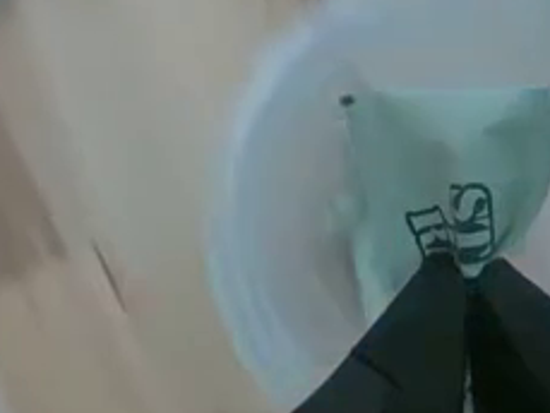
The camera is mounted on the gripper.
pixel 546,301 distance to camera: 9.0 cm
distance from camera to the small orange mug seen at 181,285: No small orange mug in view
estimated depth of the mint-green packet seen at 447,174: 11.4 cm
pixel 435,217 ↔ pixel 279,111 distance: 5.8 cm
